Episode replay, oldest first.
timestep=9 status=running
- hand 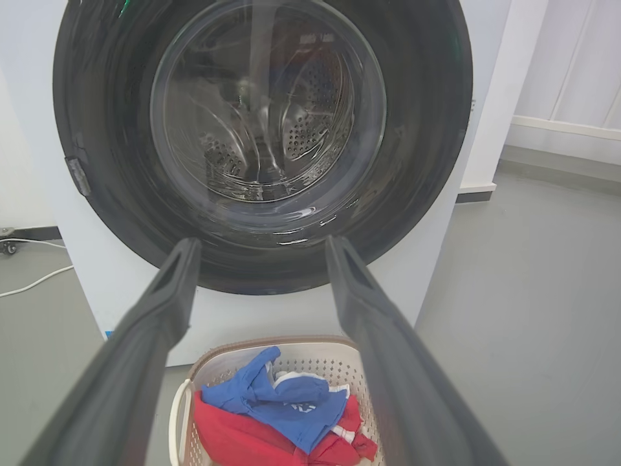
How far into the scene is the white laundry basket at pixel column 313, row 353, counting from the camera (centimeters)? about 54.9 centimetres
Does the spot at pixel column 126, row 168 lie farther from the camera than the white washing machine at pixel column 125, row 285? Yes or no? no
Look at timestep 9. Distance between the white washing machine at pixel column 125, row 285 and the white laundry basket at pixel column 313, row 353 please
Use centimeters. about 32.9 centimetres
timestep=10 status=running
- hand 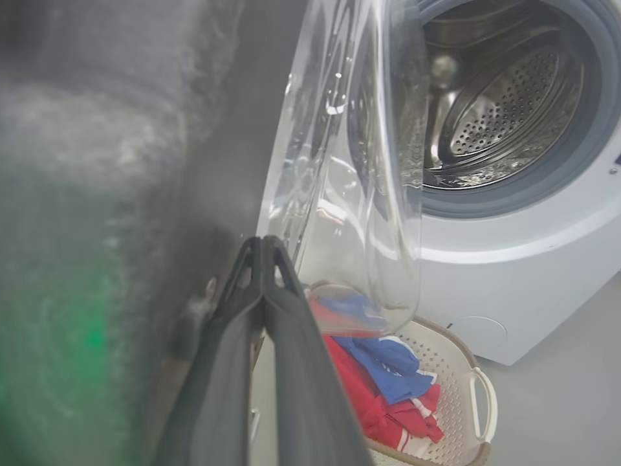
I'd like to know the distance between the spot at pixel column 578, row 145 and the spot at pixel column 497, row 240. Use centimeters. about 17.6 centimetres
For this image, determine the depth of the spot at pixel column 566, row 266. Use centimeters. about 53.6 centimetres
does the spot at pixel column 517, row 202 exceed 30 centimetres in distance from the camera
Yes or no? yes
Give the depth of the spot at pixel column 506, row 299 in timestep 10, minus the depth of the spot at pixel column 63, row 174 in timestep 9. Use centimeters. 23.8 centimetres
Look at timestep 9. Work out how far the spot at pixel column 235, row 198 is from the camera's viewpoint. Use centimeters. about 48.4 centimetres
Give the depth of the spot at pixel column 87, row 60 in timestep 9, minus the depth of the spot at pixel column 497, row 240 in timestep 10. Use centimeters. -26.1 centimetres
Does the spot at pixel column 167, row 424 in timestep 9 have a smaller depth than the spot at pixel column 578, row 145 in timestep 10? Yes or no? no
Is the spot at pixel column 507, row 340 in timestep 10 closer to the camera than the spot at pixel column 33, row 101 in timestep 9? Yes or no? no
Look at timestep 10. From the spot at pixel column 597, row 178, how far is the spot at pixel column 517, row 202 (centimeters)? about 10.1 centimetres
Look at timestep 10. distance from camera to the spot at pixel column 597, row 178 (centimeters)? about 46.8 centimetres
